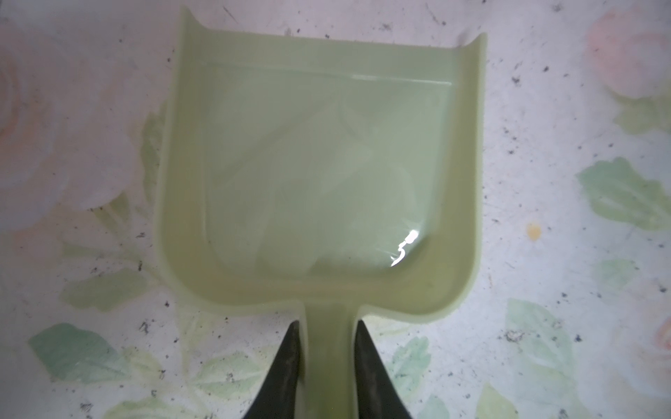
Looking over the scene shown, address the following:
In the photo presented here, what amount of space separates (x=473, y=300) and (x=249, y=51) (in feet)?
0.521

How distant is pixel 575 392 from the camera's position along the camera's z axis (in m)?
0.125

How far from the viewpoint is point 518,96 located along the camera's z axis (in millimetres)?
112

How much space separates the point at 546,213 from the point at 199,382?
0.196 m

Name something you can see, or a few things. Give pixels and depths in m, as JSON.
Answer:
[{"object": "dustpan", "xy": [319, 174], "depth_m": 0.111}]

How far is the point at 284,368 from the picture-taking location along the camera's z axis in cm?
7.0

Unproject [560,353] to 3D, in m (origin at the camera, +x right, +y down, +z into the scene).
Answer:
(0.122, 0.074, 0.123)

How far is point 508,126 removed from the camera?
113mm

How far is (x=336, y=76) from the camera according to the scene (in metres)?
0.110

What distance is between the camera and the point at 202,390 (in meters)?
0.126

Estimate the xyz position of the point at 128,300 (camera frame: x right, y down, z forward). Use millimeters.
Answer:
(-103, 48, 122)

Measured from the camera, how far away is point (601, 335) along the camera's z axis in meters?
0.122

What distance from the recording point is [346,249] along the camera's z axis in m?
0.112

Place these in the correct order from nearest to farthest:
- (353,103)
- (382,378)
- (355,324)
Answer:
1. (382,378)
2. (355,324)
3. (353,103)

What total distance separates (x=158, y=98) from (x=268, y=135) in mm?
57

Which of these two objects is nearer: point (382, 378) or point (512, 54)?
point (382, 378)

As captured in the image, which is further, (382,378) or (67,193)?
(67,193)
